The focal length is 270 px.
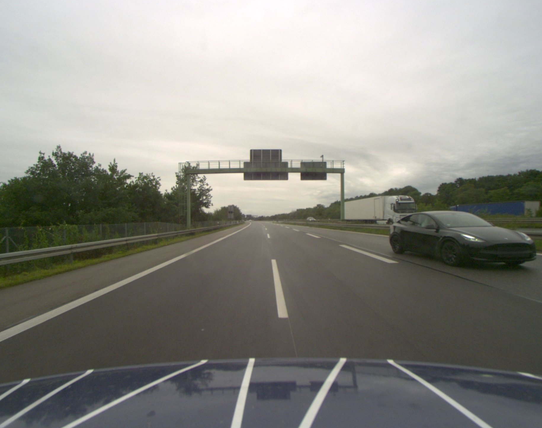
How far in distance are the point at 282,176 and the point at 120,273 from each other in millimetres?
26961

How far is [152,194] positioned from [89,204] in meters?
7.77

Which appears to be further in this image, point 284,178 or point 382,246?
point 284,178

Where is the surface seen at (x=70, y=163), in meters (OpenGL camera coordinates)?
(-17.96, 4.50, -23.00)

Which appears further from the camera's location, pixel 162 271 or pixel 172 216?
pixel 172 216

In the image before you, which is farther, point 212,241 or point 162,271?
point 212,241

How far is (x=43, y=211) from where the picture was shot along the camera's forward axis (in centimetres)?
2077

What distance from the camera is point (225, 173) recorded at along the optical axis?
32743 millimetres

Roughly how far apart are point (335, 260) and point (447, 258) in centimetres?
378

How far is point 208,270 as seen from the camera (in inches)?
347

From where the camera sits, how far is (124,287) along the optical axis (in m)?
6.75

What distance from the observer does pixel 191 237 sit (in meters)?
24.9

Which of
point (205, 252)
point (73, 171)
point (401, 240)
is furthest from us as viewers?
point (73, 171)

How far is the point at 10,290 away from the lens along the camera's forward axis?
645cm

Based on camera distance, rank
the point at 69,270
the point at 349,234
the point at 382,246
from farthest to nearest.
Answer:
the point at 349,234, the point at 382,246, the point at 69,270

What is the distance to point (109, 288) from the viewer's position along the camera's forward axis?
6.63m

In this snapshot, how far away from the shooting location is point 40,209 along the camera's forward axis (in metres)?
20.5

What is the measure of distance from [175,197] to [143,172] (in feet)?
18.6

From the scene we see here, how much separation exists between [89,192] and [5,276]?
54.3 ft

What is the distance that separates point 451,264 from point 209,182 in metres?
41.8

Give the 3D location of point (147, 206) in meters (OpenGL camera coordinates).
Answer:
(-14.64, 0.86, -30.95)

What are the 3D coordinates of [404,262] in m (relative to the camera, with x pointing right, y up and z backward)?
(4.46, -1.67, -9.40)

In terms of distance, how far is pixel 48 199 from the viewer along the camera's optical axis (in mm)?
21808
